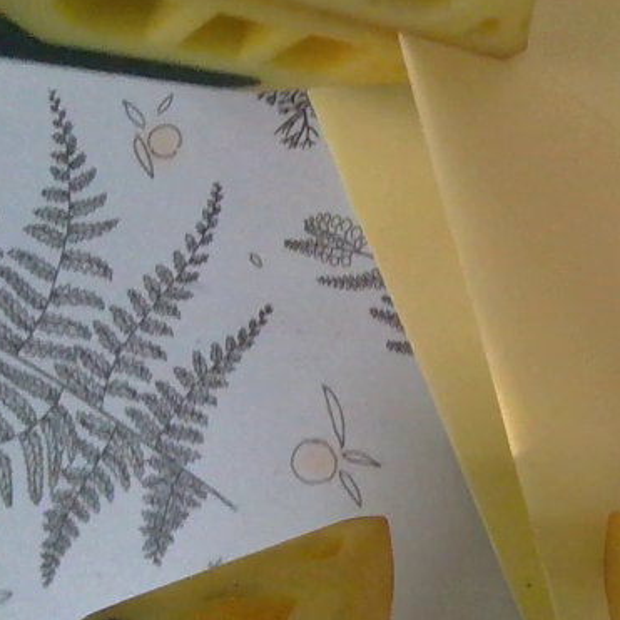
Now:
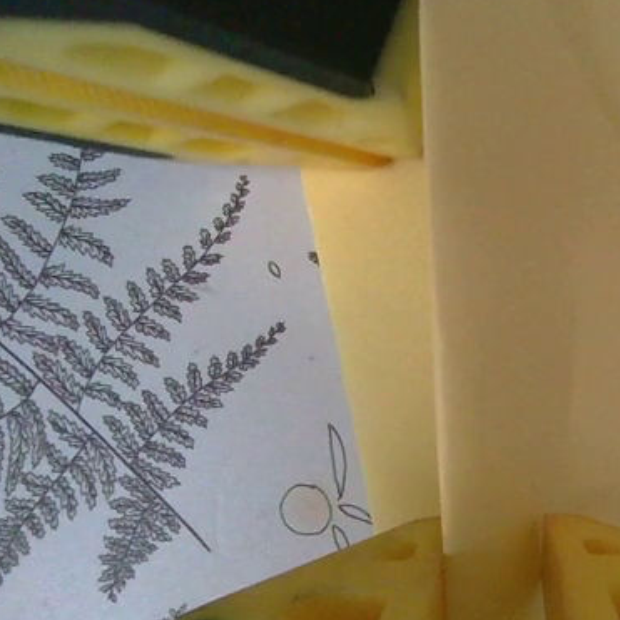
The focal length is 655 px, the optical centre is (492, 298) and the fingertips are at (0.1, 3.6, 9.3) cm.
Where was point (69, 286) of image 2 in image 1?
[77, 302]
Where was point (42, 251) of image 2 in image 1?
[48, 275]
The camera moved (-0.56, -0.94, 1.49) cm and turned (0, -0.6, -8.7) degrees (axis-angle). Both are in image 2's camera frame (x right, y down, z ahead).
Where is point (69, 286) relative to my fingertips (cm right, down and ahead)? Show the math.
Same point in image 1: (77, 302)
Lens distortion: small
Without the rotation = (77, 302) rotated by (0, 0.6, 8.7) degrees = (91, 240)
Disparity in y = 240 - 286 = -46 px
Pixels from centre = 240 - 298 = -58 px
Depth = (focal length · move down - pixels from centre · move ahead) / disparity = (655 · (-0.94) - (-58) · 1.49) / (-46) = (-615.7 - (-86.42)) / (-46) = -529.28 / (-46) = 11.5 cm
Right of the camera = (x - centre x) · depth / focal length = (69 - 492) · 11.5 / 655 = -7.4 cm
Down from the camera = (y - centre y) · depth / focal length = (286 - 298) · 11.5 / 655 = -0.2 cm
From the fingertips = (right, down, depth) - fingertips = (-7.4, -0.2, 11.5) - (0.1, 3.6, 9.3) = (-7.5, -3.8, 2.2) cm
Is that point where the fingertips would close? no
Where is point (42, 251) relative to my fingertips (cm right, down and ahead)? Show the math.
Same point in image 1: (48, 275)
Lens distortion: small
Without the rotation = (48, 275) rotated by (0, 0.6, 8.7) degrees = (66, 209)
Disparity in y = 209 - 251 = -42 px
Pixels from centre = 209 - 298 = -89 px
Depth = (focal length · move down - pixels from centre · move ahead) / disparity = (655 · (-0.94) - (-89) · 1.49) / (-42) = (-615.7 - (-132.61)) / (-42) = -483.09 / (-42) = 11.5 cm
Right of the camera = (x - centre x) · depth / focal length = (42 - 492) · 11.5 / 655 = -7.9 cm
Down from the camera = (y - centre y) · depth / focal length = (251 - 298) · 11.5 / 655 = -0.8 cm
From the fingertips = (right, down, depth) - fingertips = (-7.9, -0.8, 11.5) - (0.1, 3.6, 9.3) = (-8.0, -4.4, 2.2) cm
Is that point where the fingertips would close? no
